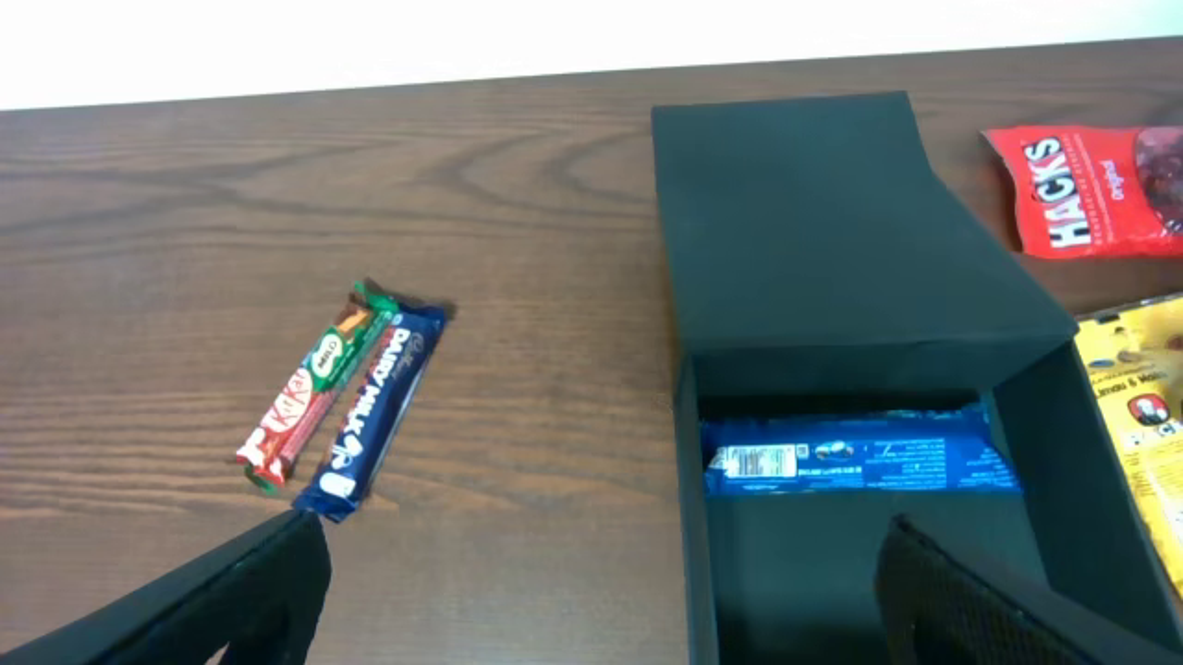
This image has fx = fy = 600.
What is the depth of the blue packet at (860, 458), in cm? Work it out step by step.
Real size ~ 3.8 cm
Endpoints: (860, 417), (860, 489)
Size in the image = 489 - 417 = 72 px
Distance = focal length * real size / size in the image = 600 * 3.8 / 72 = 31.7 cm
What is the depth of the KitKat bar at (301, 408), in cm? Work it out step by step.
Real size ~ 13.9 cm
Endpoints: (254, 476), (383, 294)
Size in the image = sqrt((383 - 254)**2 + (476 - 294)**2) = 223 px
Distance = focal length * real size / size in the image = 600 * 13.9 / 223 = 37.4 cm
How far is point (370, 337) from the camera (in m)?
0.40
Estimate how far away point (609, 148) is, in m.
0.47
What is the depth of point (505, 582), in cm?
34.4
